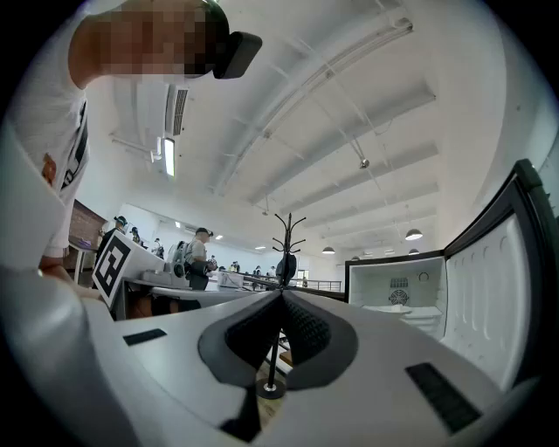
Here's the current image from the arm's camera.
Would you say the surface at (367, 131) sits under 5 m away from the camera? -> Yes.
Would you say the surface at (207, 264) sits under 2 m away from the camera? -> Yes.
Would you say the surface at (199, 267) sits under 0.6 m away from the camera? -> No.
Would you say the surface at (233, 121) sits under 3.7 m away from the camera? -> Yes.
